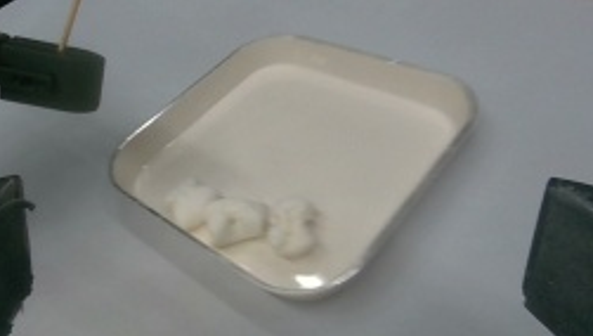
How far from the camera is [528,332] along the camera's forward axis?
198mm

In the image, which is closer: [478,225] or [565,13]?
[478,225]

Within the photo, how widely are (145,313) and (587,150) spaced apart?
8.42 inches

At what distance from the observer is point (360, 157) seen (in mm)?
269

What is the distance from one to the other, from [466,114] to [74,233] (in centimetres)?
20.7

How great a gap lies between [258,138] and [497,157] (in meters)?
0.12

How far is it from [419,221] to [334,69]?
0.384ft

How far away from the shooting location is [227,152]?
11.24 inches

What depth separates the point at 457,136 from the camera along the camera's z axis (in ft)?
0.81

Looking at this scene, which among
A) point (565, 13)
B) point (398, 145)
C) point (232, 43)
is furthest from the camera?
point (232, 43)

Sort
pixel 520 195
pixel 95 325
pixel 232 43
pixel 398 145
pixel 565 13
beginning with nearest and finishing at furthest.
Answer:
pixel 95 325
pixel 520 195
pixel 398 145
pixel 565 13
pixel 232 43

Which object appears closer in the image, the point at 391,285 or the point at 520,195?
the point at 391,285

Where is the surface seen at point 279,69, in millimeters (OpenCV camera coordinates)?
(-12, -63, 333)

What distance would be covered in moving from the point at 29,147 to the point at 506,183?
279 mm

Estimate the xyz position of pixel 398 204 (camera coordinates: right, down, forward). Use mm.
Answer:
(45, 17, 243)

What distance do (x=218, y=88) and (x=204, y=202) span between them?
99 mm

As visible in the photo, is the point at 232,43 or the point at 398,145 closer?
the point at 398,145

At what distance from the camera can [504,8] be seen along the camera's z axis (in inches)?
13.63

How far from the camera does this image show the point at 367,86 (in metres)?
0.30

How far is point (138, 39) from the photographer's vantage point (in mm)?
395

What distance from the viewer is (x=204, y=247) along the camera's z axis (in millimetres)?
225

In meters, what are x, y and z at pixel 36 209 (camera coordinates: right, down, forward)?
(-0.149, 0.024, 0.277)

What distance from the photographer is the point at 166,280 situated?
0.763 feet
